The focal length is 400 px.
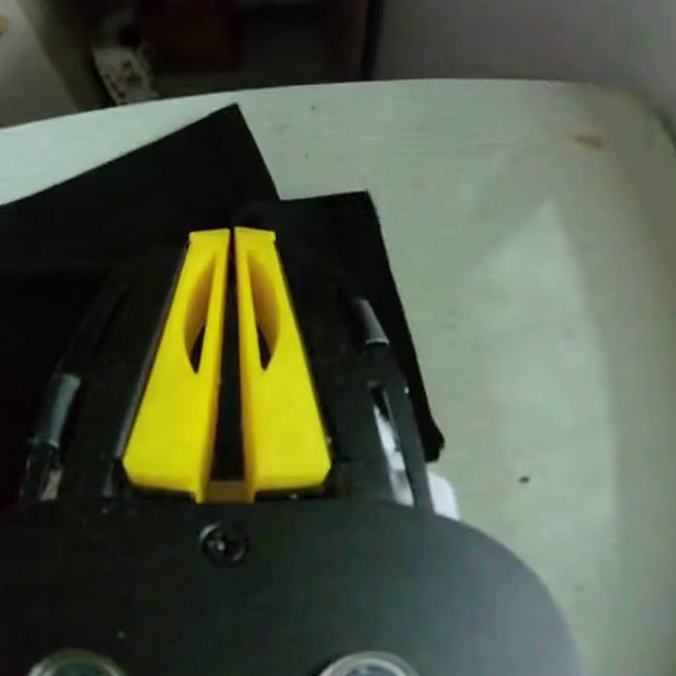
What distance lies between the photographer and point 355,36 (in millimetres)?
914

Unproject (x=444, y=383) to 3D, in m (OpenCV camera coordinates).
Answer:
(0.050, 0.022, 0.188)

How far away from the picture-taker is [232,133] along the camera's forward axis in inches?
7.95

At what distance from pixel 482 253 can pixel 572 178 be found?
9.2 centimetres

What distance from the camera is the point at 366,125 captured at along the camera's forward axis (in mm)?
217

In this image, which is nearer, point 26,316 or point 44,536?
point 44,536

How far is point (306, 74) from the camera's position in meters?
1.164

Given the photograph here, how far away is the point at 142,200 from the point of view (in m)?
0.189

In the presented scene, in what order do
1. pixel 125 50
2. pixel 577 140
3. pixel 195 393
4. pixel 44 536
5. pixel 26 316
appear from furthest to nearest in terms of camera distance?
pixel 125 50 > pixel 577 140 > pixel 26 316 > pixel 195 393 > pixel 44 536

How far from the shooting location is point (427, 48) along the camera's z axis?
2.210 ft

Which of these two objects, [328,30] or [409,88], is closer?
[409,88]

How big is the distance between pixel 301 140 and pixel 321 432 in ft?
0.624

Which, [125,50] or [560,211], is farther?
[125,50]

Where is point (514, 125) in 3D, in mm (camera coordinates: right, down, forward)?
(123, -128, 229)

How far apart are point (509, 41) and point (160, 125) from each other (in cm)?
49.5

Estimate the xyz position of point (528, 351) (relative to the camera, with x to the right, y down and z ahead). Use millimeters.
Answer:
(95, 10, 195)

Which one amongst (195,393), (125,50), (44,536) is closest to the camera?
(44,536)

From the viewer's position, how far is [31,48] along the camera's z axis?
0.627m

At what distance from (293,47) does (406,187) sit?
1374 millimetres

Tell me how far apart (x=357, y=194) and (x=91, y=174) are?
0.521 feet

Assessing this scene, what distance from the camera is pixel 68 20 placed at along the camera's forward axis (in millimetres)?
725

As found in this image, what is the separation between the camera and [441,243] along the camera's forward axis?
0.667 feet

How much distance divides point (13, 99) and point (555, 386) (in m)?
1.384
